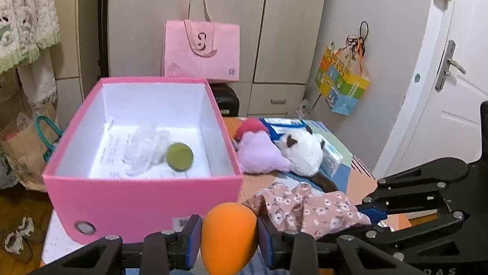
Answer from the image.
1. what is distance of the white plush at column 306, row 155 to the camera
41.6 cm
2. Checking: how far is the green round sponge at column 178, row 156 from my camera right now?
40.3 cm
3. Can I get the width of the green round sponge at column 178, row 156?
4.7 cm
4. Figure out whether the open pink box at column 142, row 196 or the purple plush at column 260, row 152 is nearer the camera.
the open pink box
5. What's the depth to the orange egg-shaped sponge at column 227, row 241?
13.7 cm
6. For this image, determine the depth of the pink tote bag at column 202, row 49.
98.1 cm
